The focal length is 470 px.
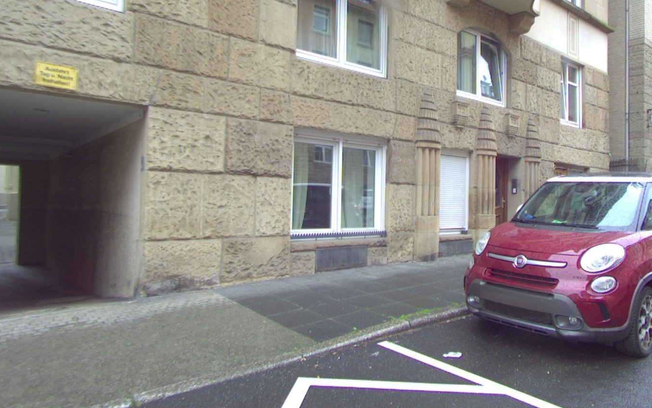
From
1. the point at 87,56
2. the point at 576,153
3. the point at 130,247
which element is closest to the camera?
the point at 87,56

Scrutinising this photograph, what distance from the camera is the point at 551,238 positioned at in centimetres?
430

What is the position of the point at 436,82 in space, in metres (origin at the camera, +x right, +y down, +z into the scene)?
(2.17, -2.29, 9.07)

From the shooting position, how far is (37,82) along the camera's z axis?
537 centimetres

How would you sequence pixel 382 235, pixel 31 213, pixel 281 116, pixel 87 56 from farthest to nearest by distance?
pixel 31 213 > pixel 382 235 > pixel 281 116 > pixel 87 56

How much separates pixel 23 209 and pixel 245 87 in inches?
380

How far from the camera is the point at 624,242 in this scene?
13.3 feet

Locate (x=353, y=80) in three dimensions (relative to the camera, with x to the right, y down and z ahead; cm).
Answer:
(47, -199, 784)

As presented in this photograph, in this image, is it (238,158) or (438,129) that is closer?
(238,158)

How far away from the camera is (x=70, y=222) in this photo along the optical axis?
34.0 ft

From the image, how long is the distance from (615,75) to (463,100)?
10.7m

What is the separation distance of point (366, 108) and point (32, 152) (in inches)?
397

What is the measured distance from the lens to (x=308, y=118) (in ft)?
24.2

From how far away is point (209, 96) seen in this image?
6448 millimetres

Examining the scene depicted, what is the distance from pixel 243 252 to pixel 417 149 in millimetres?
3825

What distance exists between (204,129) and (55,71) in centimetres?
175

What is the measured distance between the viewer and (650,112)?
50.7 ft

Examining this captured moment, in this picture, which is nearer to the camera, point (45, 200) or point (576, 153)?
point (576, 153)

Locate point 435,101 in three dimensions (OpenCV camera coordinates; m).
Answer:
(2.15, -1.94, 9.07)

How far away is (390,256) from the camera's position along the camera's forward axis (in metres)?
8.46

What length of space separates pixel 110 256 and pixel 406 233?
15.8 ft

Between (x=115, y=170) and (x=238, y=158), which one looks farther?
(x=115, y=170)

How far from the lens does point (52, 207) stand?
41.2ft
